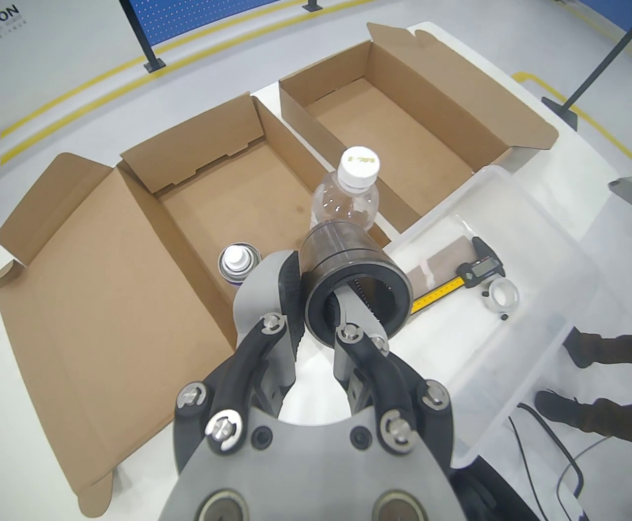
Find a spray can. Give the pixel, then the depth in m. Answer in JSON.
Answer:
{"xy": [239, 262], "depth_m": 0.221}

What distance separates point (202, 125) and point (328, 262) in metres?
0.341

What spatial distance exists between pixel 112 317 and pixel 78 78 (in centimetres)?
227.6

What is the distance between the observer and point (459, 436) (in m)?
0.224

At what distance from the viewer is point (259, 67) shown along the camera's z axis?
1649 mm

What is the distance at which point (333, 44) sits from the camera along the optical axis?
1.761 meters

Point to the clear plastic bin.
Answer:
(543, 277)

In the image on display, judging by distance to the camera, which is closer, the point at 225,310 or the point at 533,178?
the point at 225,310

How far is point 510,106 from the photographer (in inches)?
18.07

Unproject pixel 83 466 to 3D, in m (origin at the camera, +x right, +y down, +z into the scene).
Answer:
(-0.268, 0.229, 0.244)

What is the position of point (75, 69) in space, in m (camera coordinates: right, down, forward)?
(-1.586, -1.357, 1.397)

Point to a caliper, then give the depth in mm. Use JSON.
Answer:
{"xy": [474, 274], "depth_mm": 332}

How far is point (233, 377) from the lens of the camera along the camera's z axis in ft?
0.244

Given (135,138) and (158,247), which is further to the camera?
(135,138)

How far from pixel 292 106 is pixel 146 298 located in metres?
0.347

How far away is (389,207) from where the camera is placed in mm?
342

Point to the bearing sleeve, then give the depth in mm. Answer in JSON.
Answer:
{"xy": [345, 246], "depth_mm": 126}

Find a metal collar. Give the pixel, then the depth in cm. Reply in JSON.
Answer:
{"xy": [503, 296], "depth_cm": 34.0}

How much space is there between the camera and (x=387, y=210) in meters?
0.351

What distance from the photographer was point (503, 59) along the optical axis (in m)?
1.737

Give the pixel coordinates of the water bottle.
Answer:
(345, 197)

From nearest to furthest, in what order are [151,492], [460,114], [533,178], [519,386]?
[519,386] → [151,492] → [460,114] → [533,178]

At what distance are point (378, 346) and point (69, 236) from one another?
42.0 centimetres
